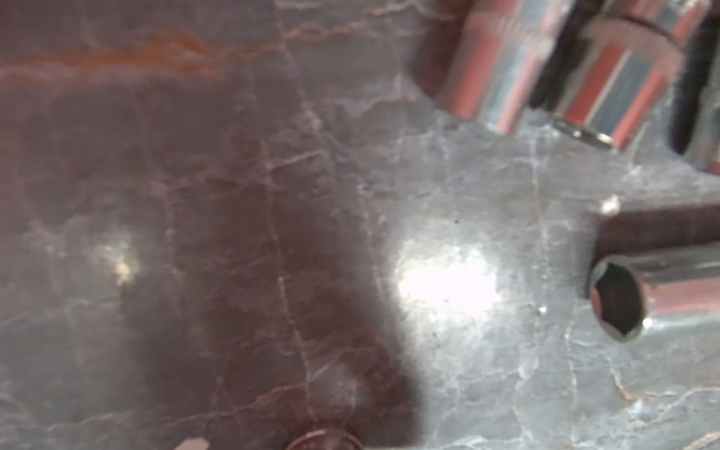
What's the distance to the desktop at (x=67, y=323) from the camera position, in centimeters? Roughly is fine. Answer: 8
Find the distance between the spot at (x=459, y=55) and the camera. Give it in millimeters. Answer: 69
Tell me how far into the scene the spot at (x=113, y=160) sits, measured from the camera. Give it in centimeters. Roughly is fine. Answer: 7
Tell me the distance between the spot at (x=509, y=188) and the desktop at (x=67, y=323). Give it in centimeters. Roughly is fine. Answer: 9
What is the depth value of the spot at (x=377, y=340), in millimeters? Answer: 93
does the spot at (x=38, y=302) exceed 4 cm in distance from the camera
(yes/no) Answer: Yes.
